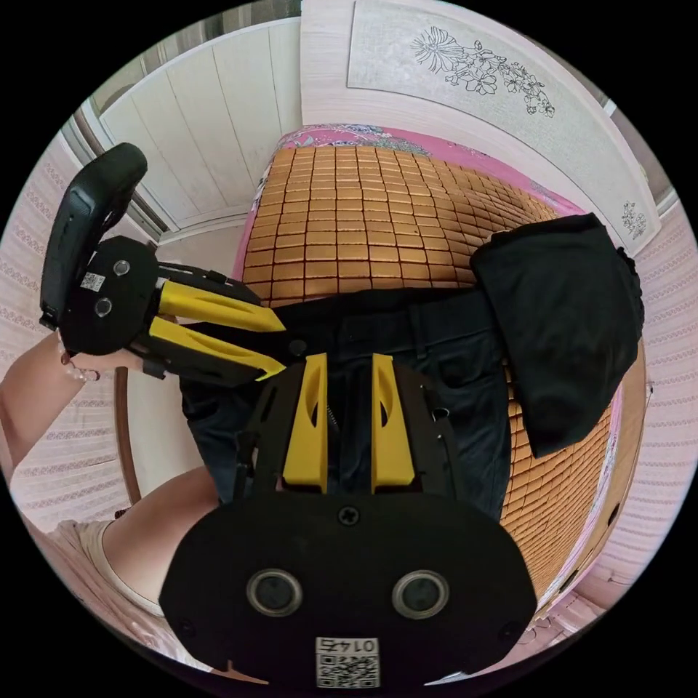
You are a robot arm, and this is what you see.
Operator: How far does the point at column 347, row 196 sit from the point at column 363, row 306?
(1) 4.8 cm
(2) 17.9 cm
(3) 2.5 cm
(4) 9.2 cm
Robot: (2) 17.9 cm
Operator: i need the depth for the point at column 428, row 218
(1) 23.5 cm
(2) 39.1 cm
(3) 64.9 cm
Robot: (1) 23.5 cm
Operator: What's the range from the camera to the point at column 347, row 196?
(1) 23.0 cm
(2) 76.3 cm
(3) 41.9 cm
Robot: (1) 23.0 cm
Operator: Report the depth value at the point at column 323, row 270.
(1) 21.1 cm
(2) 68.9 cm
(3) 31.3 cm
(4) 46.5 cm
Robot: (1) 21.1 cm
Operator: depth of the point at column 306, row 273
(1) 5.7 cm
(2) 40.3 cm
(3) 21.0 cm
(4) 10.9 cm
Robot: (3) 21.0 cm
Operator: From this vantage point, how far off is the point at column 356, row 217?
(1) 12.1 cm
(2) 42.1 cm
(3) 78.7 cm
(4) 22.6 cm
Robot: (4) 22.6 cm
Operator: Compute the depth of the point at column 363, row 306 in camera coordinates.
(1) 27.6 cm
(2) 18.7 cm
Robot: (2) 18.7 cm
